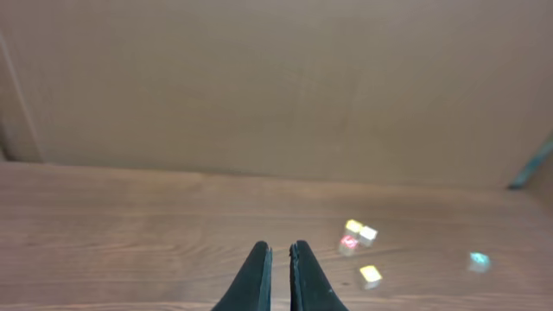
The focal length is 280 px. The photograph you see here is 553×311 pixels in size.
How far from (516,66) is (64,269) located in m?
1.11

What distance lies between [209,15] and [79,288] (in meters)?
0.57

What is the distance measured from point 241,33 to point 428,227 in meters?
0.68

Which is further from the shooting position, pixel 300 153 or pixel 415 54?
pixel 300 153

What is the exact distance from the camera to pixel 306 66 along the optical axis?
66.9 cm

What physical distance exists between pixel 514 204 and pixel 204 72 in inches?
40.62

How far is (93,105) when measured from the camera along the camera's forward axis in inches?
27.03

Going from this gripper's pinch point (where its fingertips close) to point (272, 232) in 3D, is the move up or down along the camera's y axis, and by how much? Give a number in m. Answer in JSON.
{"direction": "down", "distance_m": 0.142}

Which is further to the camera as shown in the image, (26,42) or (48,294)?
(26,42)

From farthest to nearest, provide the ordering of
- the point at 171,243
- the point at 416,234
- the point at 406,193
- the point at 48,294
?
1. the point at 406,193
2. the point at 416,234
3. the point at 171,243
4. the point at 48,294

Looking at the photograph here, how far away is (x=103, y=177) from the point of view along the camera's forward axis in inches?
27.88

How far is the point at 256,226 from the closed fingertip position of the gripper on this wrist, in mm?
577

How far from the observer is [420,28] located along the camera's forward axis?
2.106 ft

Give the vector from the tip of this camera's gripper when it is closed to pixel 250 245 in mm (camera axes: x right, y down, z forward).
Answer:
(-59, 159, 512)

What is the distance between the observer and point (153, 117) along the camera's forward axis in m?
0.71

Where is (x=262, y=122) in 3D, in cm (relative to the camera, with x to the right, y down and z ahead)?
(-4.1, -9.0, 74.1)

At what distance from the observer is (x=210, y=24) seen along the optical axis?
601 millimetres

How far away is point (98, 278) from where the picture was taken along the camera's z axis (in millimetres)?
495

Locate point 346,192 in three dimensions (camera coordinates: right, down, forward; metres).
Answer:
(0.203, 0.104, 0.821)

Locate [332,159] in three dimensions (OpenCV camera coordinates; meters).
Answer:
(0.161, 0.008, 0.827)

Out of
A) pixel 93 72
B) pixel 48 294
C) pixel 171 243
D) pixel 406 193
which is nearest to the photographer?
pixel 48 294

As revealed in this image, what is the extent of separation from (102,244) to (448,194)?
956 millimetres

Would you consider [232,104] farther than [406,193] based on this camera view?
No

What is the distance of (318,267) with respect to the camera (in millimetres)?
74

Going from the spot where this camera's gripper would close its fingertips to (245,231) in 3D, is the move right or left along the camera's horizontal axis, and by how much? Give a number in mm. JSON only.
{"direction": "left", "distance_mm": 71}

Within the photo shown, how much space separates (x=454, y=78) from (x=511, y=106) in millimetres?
225

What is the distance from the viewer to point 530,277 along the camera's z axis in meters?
0.65
